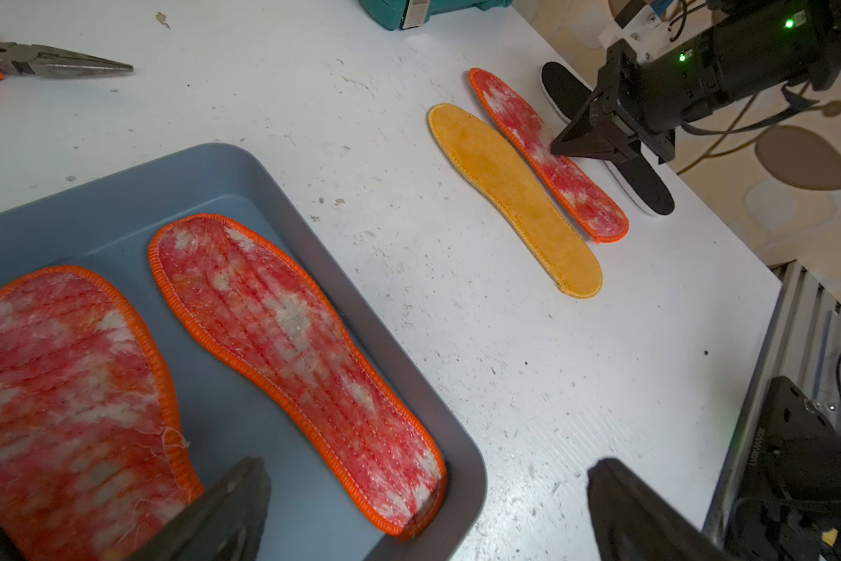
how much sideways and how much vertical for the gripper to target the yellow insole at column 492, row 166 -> 2.4 in right and 1.0 in up in the gripper frame.
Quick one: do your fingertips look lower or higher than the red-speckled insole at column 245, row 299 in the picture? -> In the picture, the fingertips appear lower than the red-speckled insole at column 245, row 299.
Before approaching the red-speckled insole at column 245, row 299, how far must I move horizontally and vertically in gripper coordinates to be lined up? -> To center the red-speckled insole at column 245, row 299 on the tool axis, the gripper moves 4.6 in left and 0.8 in down.
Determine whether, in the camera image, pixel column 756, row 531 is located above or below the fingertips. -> Pixel column 756, row 531 appears below the fingertips in the camera image.
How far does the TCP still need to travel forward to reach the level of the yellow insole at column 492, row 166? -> Close to 11.6 in.
